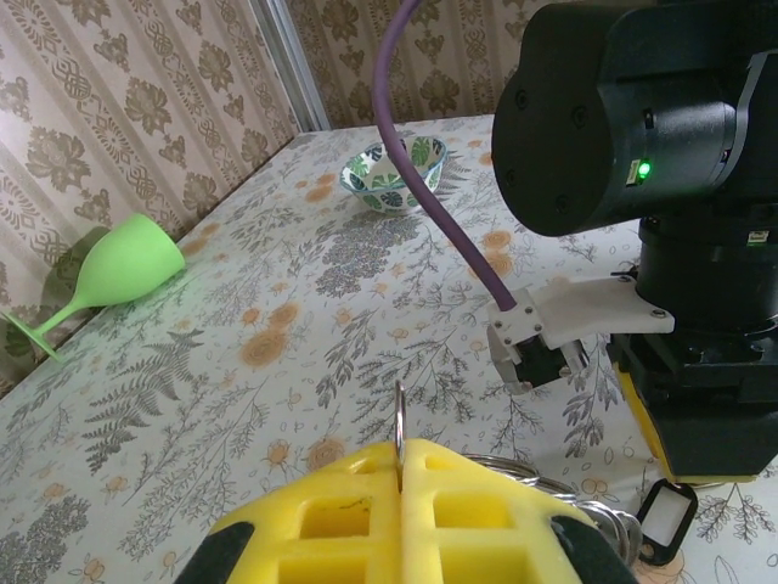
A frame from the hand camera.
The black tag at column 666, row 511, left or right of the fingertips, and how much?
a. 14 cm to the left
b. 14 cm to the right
b
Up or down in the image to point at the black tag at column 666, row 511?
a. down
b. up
a
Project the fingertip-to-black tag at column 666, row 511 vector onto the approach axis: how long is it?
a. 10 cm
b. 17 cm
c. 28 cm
a
